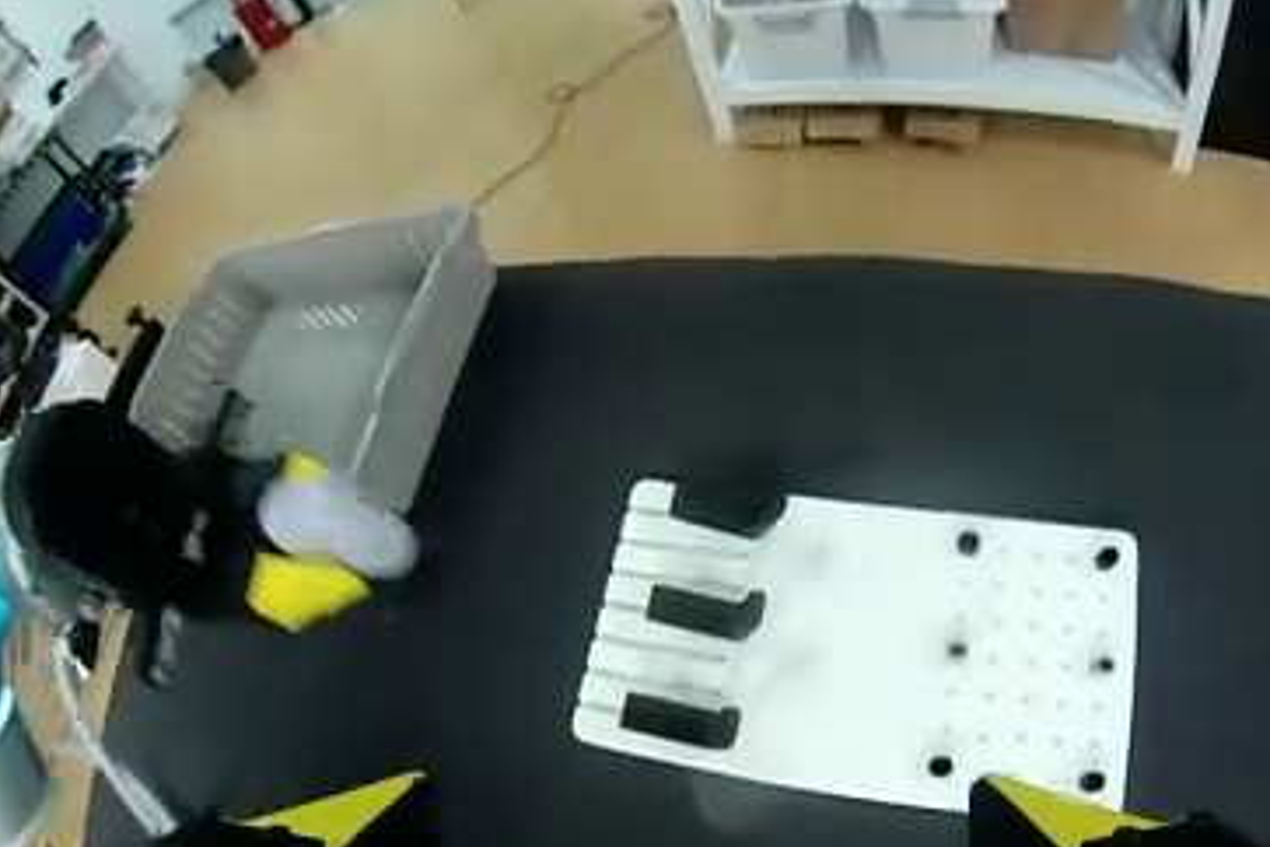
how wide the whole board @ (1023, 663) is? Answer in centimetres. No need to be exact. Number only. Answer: 16
